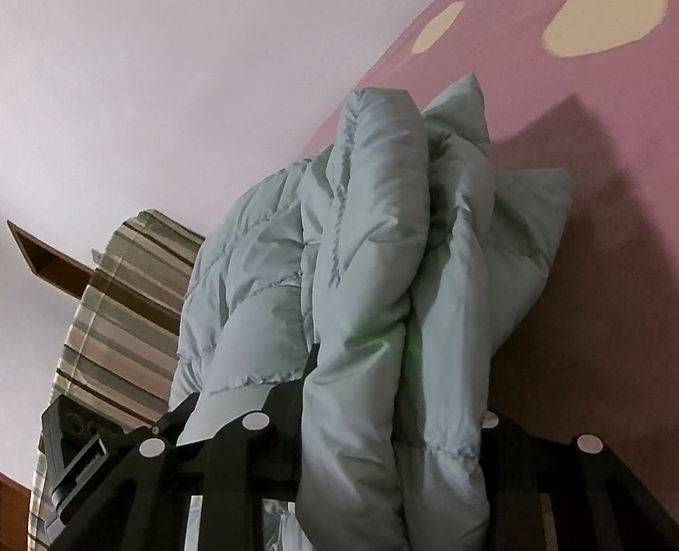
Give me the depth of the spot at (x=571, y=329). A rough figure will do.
about 11 centimetres
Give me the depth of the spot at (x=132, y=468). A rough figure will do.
about 6 centimetres
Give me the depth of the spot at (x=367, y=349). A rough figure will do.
about 8 centimetres
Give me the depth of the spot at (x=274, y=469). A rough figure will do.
about 7 centimetres
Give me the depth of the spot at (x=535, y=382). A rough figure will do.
about 11 centimetres
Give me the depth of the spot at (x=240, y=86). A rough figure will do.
about 63 centimetres
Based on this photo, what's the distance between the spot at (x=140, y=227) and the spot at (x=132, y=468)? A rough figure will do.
about 125 centimetres
